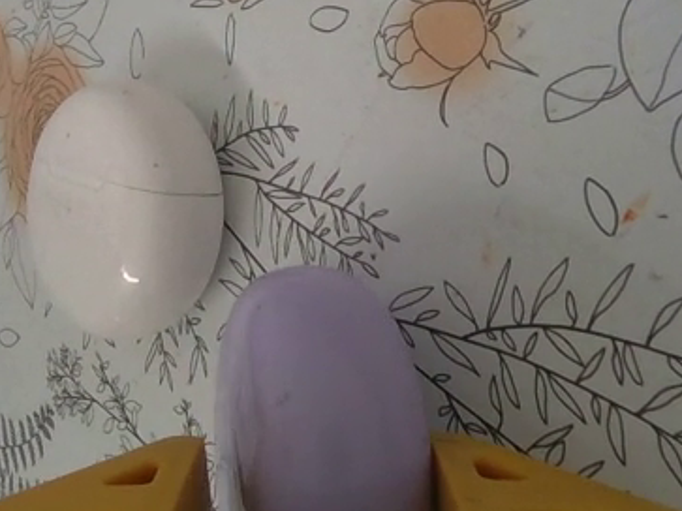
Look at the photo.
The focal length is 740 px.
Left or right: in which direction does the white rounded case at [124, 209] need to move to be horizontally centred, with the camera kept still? right
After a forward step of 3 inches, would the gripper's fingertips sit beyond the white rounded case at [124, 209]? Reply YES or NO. YES
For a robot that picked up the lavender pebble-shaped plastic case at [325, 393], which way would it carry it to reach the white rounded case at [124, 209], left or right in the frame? left
